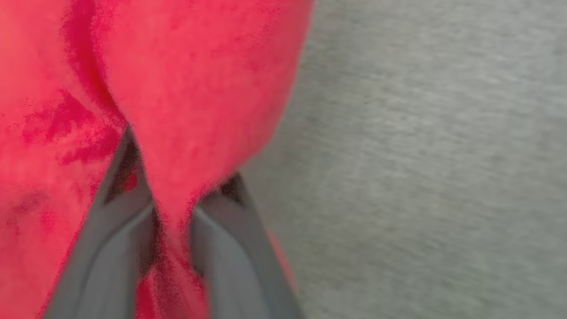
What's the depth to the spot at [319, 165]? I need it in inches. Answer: 6.3 inches
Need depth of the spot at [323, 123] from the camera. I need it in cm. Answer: 16.1 centimetres
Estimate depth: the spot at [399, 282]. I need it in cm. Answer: 15.7 centimetres
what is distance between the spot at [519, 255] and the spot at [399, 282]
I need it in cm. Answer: 3.2 centimetres
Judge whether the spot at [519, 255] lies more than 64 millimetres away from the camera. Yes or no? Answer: Yes
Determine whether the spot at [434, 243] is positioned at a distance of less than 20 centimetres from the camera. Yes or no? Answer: Yes
